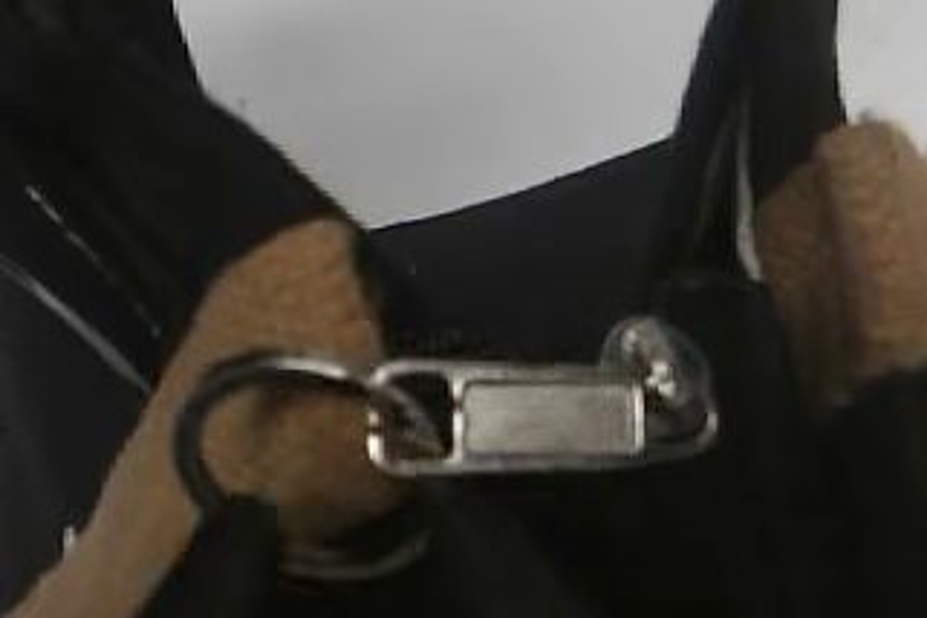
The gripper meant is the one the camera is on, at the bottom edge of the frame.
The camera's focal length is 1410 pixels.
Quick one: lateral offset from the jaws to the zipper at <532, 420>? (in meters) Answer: right 0.014
